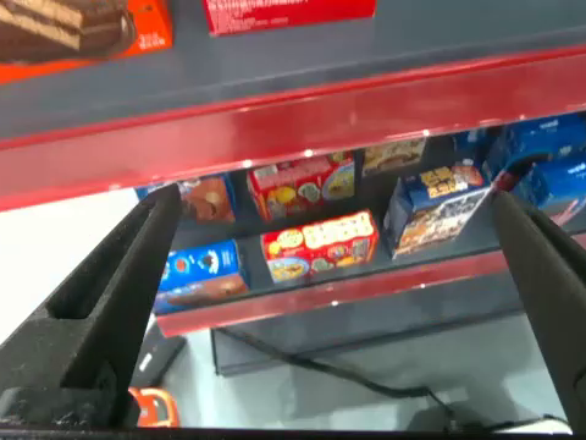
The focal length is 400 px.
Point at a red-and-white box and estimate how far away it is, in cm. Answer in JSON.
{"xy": [277, 17], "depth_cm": 21.9}
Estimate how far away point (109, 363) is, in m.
0.083
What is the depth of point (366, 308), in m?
1.006
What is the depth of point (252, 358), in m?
0.974
